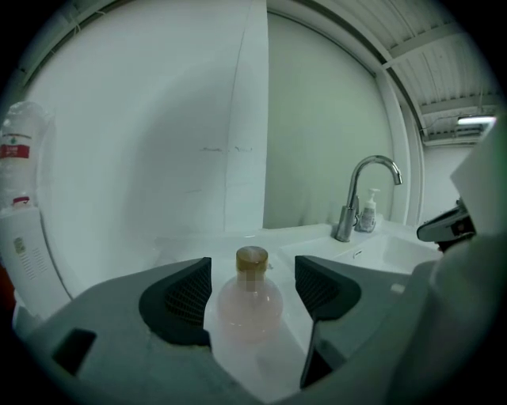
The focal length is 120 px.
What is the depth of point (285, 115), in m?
0.437
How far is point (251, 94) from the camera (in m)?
0.245
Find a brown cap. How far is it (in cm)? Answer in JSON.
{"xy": [250, 258], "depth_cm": 9.7}
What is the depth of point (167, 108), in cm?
20.1
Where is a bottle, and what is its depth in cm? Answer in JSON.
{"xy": [363, 225], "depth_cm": 35.1}
